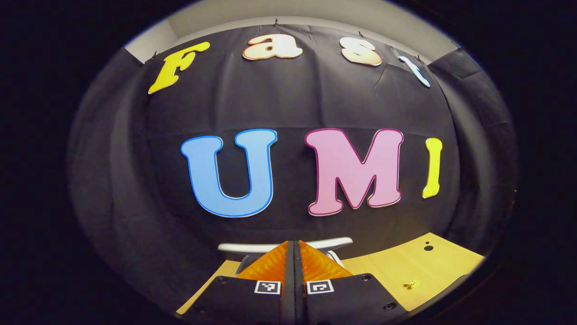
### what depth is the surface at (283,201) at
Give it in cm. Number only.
47.5

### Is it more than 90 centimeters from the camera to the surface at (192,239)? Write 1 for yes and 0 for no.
0

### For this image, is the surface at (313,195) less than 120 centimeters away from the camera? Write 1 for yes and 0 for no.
1

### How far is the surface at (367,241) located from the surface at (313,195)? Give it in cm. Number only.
36.3

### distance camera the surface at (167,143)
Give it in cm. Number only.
44.3

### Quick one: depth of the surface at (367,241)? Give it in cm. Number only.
49.7

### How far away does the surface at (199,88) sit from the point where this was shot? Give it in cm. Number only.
44.0

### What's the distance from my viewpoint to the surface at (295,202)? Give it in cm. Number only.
47.6

